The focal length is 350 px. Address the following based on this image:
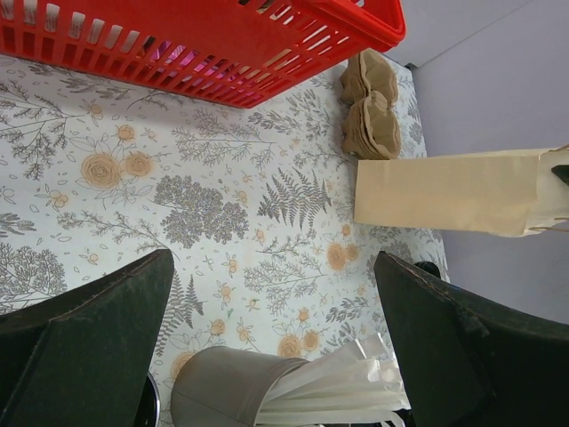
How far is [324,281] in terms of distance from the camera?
1.784 feet

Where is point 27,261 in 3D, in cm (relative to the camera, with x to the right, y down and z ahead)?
(-22.9, 4.1, 31.6)

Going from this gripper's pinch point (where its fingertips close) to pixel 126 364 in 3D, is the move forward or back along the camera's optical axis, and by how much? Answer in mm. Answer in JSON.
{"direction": "back", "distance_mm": 44}

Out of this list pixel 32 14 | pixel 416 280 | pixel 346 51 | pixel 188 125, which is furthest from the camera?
pixel 188 125

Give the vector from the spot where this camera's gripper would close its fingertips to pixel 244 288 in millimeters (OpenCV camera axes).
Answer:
(-41, 75, 304)

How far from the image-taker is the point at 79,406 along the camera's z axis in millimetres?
81

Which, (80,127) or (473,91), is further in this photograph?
(473,91)

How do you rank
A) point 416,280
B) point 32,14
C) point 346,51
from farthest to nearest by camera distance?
point 346,51, point 32,14, point 416,280

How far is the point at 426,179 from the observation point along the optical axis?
0.541 metres

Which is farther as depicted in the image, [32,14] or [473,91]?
[473,91]

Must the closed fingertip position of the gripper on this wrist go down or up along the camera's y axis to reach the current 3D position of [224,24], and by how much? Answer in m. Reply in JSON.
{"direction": "up", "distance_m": 0.191}

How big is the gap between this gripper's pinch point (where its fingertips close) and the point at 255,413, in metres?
0.170

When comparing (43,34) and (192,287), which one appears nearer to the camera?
(43,34)

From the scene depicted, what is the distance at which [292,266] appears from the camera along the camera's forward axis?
51.1 centimetres

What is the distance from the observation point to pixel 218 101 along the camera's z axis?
473mm

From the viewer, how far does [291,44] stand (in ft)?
1.142

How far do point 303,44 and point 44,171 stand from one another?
0.940ft

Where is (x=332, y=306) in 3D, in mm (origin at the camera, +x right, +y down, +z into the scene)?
(86, 140, 544)

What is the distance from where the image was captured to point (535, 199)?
0.464 m

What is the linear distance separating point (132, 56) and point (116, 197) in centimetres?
14.6

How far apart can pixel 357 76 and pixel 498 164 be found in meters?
0.280

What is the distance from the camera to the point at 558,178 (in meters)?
0.498

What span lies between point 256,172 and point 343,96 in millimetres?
278

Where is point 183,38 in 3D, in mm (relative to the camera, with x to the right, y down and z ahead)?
(-89, -168, 327)

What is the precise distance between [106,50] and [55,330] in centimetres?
34.4

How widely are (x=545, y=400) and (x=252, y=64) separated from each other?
38.5cm

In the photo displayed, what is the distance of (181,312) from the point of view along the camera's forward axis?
394 mm
